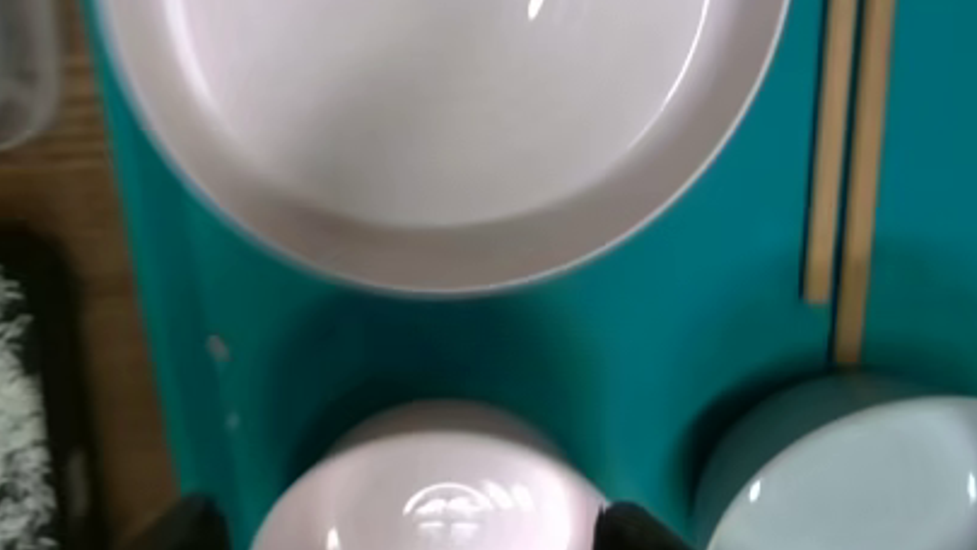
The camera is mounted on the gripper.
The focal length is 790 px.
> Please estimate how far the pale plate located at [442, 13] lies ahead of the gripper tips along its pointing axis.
About 16.7 cm
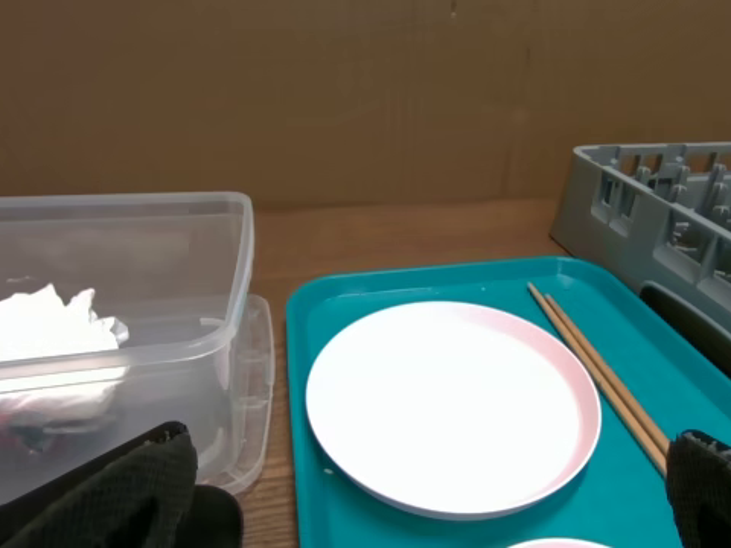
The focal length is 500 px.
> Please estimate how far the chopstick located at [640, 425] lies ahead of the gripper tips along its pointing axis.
About 17.6 cm
